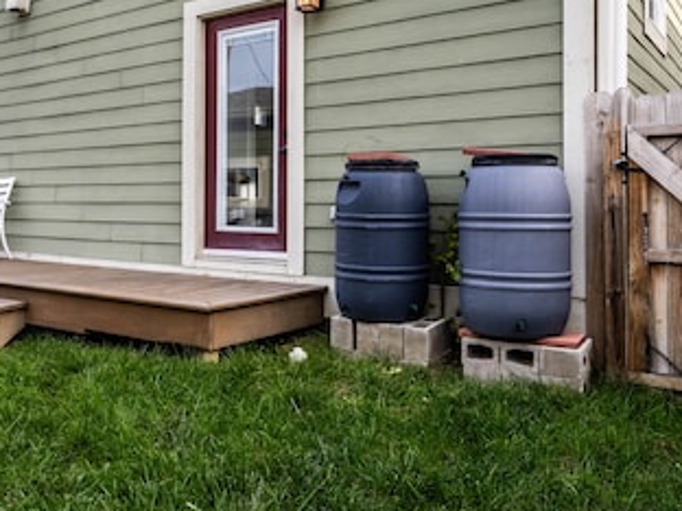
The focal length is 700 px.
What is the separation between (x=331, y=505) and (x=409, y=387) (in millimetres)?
1174

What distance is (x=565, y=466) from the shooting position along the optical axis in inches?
94.4

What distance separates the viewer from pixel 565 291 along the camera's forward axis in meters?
3.31

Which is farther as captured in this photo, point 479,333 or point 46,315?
point 46,315

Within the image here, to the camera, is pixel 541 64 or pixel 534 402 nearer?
pixel 534 402

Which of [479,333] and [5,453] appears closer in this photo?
[5,453]

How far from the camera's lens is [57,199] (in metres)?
5.77

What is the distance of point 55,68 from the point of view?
225 inches

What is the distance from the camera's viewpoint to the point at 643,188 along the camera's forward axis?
3351 millimetres

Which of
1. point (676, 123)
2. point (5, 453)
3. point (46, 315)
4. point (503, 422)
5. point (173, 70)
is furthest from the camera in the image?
point (173, 70)

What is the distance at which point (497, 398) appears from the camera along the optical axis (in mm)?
3004

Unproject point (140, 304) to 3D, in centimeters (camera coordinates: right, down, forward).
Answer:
(-108, 26, 367)

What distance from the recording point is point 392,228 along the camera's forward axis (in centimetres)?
357

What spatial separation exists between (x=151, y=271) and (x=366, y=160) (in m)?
2.22

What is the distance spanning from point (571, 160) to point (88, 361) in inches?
101

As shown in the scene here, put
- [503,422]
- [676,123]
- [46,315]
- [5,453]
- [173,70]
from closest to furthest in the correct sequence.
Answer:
[5,453]
[503,422]
[676,123]
[46,315]
[173,70]

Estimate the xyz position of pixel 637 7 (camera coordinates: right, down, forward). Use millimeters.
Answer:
(1661, -1424, 4154)

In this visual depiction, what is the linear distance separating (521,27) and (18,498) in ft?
10.2

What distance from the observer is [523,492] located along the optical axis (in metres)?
2.14

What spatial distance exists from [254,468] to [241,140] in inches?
117

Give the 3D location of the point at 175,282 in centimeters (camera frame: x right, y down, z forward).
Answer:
(-107, 17, 439)

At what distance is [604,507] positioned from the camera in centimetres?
210

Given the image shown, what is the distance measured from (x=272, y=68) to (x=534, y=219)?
2192 mm
